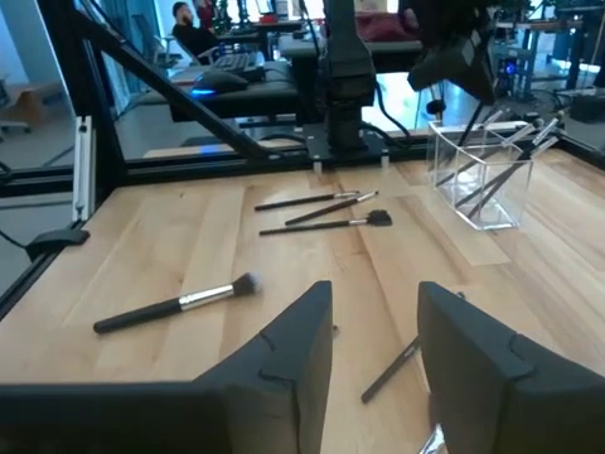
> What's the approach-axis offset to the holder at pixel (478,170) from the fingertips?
Around 34.6cm to go.
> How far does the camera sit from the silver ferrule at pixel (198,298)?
35.7cm, roughly.
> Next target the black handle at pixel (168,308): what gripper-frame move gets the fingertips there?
15.5cm to the left, 12.8cm down and 20.4cm forward, relative to the hand.
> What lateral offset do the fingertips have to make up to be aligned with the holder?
It comes to 14.1cm to the right.
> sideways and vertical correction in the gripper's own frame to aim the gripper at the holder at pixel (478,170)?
The alignment correction needed for the holder at pixel (478,170) in the gripper's own frame is 14.1cm to the right and 4.1cm down.
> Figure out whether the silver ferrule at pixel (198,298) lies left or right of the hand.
Pretty sure it's left.
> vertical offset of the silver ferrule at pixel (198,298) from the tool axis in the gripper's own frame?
The up/down move of the end effector in its own frame that lines it up with the silver ferrule at pixel (198,298) is 12.5cm down.
